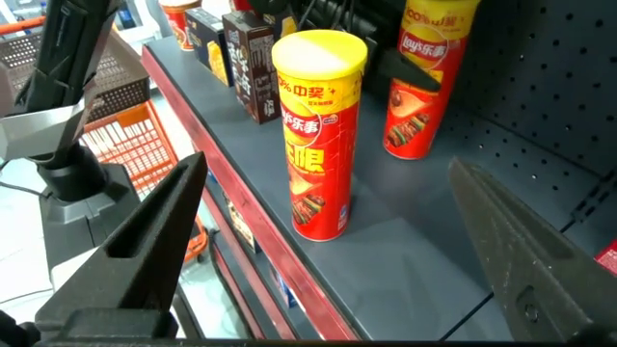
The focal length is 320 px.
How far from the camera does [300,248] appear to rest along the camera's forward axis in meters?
0.35

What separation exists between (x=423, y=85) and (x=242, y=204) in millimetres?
266

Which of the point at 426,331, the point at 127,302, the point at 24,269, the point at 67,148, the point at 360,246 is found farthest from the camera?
the point at 24,269

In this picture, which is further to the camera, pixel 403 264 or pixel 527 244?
pixel 403 264

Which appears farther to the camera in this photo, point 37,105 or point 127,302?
point 37,105

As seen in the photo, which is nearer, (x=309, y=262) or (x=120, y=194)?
(x=309, y=262)

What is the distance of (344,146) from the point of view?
259 mm

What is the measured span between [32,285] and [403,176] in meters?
1.60

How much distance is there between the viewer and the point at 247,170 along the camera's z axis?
1.433 feet

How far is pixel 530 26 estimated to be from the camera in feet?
1.11

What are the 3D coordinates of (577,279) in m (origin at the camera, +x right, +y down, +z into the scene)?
(0.060, 0.024, 0.070)

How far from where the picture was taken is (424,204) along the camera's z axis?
388mm

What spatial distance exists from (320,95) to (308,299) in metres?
0.22

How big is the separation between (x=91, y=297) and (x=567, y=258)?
10.9 centimetres

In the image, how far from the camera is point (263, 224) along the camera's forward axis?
1.262 feet

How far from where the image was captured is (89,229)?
0.50m

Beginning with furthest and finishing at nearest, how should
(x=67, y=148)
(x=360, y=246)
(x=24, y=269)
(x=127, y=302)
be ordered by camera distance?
(x=24, y=269), (x=67, y=148), (x=360, y=246), (x=127, y=302)

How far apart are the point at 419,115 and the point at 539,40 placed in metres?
0.14

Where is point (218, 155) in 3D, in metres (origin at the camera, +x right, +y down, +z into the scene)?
(-0.131, -0.026, 0.465)

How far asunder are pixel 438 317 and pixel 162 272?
0.932 feet

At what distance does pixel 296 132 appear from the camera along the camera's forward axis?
0.813ft

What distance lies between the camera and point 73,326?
60 millimetres

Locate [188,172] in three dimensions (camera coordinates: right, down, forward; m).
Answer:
(-0.040, 0.000, 0.106)
